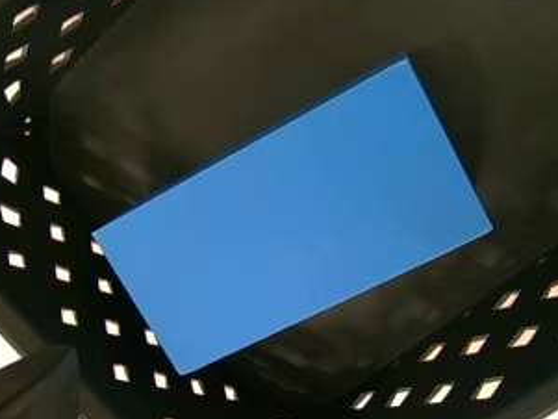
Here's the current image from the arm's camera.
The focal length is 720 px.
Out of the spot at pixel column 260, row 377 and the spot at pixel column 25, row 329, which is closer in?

spot at pixel column 25, row 329

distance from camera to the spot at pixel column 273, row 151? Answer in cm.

19.9

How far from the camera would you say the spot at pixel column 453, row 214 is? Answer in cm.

19.4

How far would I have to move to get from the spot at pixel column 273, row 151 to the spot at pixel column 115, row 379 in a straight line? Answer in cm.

8.0

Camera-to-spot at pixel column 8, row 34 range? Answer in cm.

18.4

